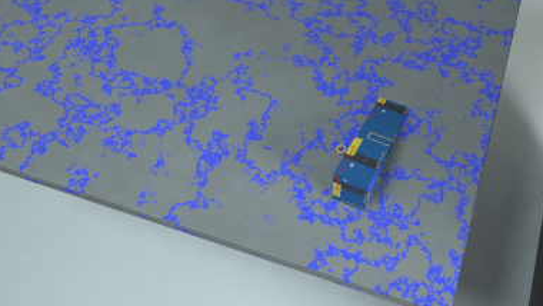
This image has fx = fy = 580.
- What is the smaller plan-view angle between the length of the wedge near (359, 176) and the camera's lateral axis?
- Roughly 64 deg.
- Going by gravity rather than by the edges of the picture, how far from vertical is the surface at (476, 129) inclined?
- Roughly 90 deg.
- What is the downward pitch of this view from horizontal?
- Roughly 60 deg.
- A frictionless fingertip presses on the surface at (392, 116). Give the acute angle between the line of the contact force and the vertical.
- Roughly 23 deg.
